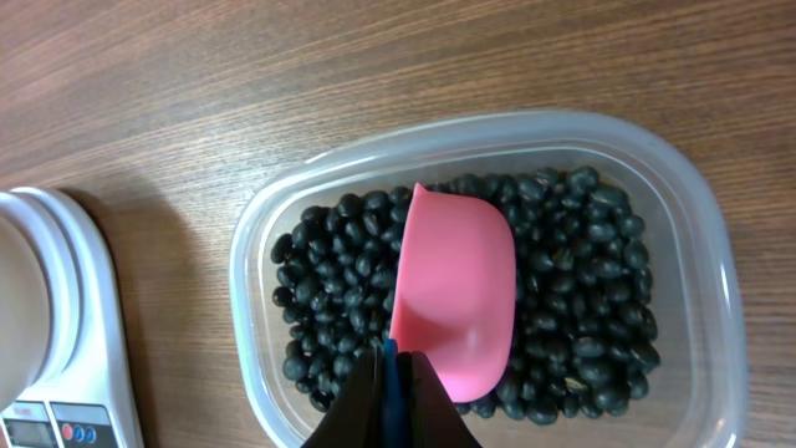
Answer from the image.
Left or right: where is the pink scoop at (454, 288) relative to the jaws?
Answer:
right
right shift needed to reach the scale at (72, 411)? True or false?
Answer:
false
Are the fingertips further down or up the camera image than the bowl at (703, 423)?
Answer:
up
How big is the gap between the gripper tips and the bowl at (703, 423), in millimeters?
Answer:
~84 millimeters
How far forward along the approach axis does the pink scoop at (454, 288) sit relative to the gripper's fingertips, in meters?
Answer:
~0.031 meters
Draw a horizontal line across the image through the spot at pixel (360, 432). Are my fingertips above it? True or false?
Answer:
true
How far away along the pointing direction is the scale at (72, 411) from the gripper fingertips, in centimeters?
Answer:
~13.4 centimeters
